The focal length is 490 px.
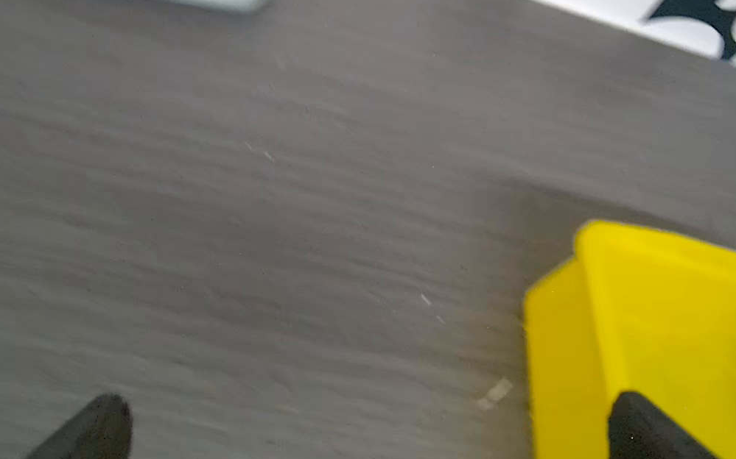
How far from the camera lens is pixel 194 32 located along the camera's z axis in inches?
12.21

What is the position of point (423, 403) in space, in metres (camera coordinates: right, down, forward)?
(0.027, 0.079, 0.263)

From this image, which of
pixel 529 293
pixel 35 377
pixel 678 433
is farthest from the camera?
pixel 529 293

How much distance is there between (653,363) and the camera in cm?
31.3

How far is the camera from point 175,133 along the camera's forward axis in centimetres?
27.6

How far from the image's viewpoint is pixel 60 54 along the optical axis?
0.899 ft

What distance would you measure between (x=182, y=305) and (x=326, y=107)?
147mm

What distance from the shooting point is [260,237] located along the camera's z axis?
0.883ft

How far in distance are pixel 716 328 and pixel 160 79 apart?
0.361 metres

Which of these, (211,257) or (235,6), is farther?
(235,6)

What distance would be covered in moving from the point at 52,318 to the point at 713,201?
1.527ft

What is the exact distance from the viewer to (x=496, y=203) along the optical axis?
1.086ft

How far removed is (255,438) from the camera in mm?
233

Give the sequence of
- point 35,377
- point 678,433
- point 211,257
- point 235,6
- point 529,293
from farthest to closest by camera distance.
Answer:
point 235,6 → point 529,293 → point 211,257 → point 35,377 → point 678,433

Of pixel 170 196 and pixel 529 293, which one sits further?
pixel 529 293

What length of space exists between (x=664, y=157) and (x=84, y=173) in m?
0.431

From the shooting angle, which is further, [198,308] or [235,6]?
[235,6]

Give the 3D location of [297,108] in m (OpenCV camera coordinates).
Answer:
(-0.046, -0.074, 0.311)

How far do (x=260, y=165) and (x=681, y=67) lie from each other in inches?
17.93

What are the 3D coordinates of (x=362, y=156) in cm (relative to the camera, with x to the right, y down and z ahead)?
(-0.4, -4.5, 31.2)

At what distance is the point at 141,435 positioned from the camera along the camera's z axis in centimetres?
21.9

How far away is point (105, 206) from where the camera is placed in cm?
24.9

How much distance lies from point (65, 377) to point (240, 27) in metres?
0.222
